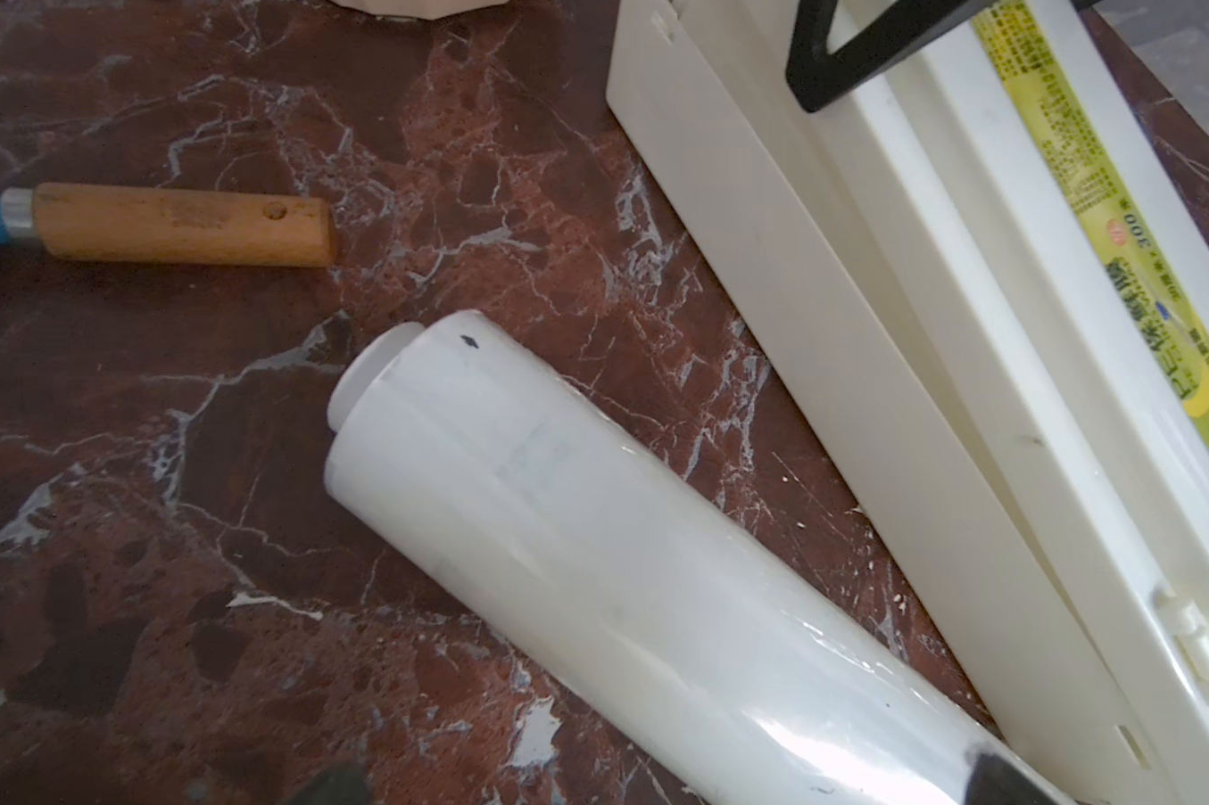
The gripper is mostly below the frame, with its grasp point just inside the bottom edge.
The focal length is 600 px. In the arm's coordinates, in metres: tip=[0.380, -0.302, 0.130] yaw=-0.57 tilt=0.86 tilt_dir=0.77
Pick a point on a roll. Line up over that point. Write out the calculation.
Roll: pixel (479, 464)
Going straight down, the gripper lands at: (571, 740)
Offset right in the picture: about -0.036 m
Offset up in the picture: about 0.066 m
Picture right, in the arm's axes = (cos(yaw), sin(yaw)) = (cos(-0.57), sin(-0.57)) = (0.842, -0.540)
Picture up, in the arm's axes = (-sin(yaw), cos(yaw)) = (0.540, 0.842)
Move = offset right * picture right + offset up * picture up = -0.036 * (0.842, -0.540) + 0.066 * (0.540, 0.842) = (0.005, 0.075) m
New position = tip + move = (0.380, -0.302) + (0.005, 0.075) = (0.385, -0.227) m
Length of the move = sqrt(0.005^2 + 0.075^2) = 0.075 m
Lined up to begin with (within 0.02 m)? 0.075 >= 0.02, so no
